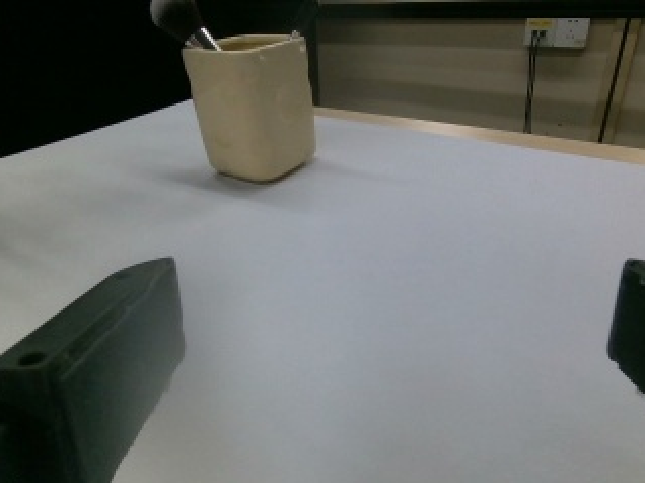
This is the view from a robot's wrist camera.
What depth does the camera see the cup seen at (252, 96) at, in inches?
13.4 inches

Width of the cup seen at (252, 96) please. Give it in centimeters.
9.8 centimeters

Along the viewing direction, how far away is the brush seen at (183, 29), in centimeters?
34.9 centimeters

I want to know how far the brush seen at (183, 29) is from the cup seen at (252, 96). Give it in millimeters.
81 millimeters

